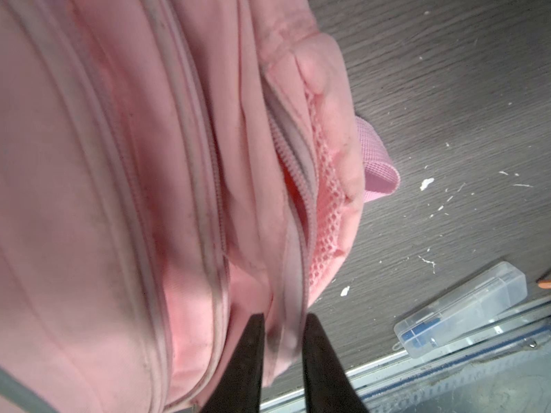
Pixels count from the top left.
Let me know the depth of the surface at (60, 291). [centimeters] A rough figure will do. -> ~7 centimeters
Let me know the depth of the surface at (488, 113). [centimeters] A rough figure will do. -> ~15 centimeters
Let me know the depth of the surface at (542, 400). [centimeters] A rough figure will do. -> ~40 centimeters
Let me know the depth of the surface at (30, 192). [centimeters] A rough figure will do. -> ~6 centimeters
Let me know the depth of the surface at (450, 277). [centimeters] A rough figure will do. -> ~21 centimeters
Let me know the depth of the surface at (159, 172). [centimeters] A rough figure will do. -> ~7 centimeters
